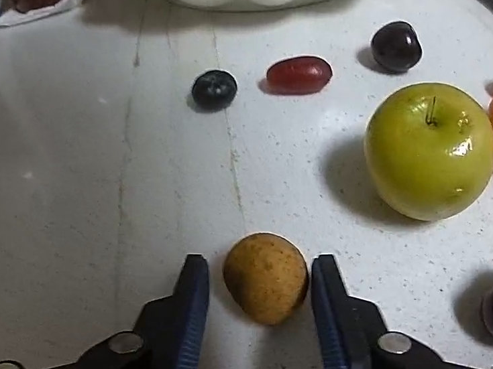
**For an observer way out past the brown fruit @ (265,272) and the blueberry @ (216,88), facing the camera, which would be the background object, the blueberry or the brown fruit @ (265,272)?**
the brown fruit

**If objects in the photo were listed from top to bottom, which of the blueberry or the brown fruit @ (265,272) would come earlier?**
the blueberry

